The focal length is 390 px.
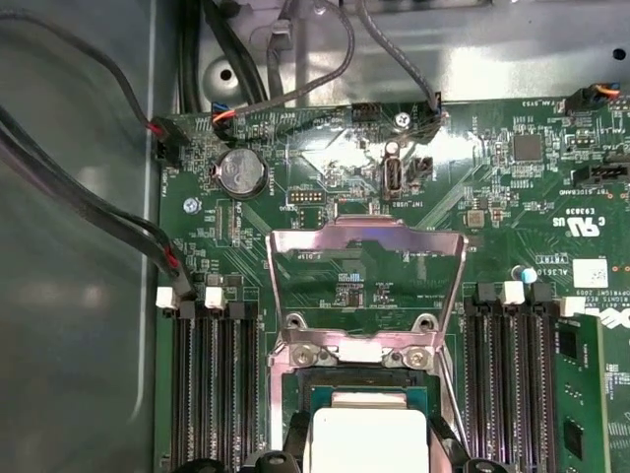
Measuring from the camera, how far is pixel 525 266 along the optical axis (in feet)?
0.53

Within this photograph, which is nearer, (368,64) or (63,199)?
(63,199)

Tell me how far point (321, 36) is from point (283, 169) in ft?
0.24

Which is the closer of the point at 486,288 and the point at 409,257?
the point at 486,288

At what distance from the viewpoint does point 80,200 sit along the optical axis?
0.343ft

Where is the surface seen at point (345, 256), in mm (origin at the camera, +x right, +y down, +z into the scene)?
(13, 7, 168)

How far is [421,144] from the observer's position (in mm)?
169

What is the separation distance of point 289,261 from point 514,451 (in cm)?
11.7

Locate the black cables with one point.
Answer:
[80,188]

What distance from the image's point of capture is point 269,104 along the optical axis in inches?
6.18

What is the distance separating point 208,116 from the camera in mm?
181

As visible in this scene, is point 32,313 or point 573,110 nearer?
point 32,313

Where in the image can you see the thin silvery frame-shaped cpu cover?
(364, 236)

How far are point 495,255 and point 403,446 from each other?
0.08 meters

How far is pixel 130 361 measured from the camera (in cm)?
16.0

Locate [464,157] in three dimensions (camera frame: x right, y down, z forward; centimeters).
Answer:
(6.4, -3.6, 16.7)

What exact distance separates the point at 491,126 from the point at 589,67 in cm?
6.0

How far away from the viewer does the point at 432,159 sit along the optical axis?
0.551ft

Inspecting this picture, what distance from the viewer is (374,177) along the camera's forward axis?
171 millimetres
